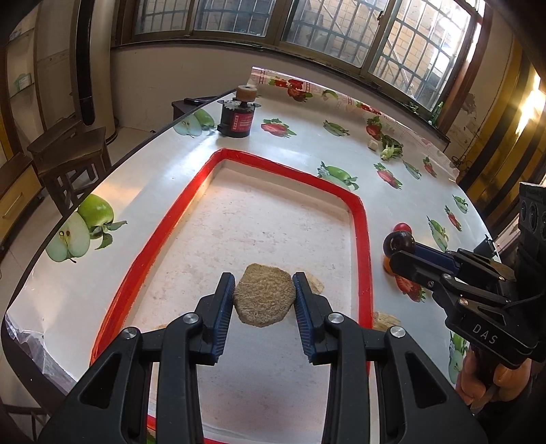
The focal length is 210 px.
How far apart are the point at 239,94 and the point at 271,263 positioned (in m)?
0.27

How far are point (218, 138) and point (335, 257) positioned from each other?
268 mm

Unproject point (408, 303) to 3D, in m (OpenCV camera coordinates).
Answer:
(0.190, 0.103, 0.211)

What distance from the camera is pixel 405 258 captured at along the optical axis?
0.13 meters

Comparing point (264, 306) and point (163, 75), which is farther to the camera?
point (163, 75)

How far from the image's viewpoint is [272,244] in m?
0.22

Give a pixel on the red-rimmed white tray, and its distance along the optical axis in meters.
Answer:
(362, 239), 0.231 meters

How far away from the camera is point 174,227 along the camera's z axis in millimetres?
205

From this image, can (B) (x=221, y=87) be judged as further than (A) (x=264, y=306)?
Yes

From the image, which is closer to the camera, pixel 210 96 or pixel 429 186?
pixel 429 186

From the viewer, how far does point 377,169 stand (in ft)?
1.36

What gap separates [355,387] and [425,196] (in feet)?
1.79

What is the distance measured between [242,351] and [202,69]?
1589mm

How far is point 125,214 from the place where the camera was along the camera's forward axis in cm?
19.9

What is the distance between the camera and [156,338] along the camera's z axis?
0.226 feet

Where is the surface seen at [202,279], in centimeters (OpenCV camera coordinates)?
(-5.4, 5.0, 17.9)

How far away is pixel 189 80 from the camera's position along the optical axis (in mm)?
1209

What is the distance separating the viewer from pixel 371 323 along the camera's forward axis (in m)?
0.16
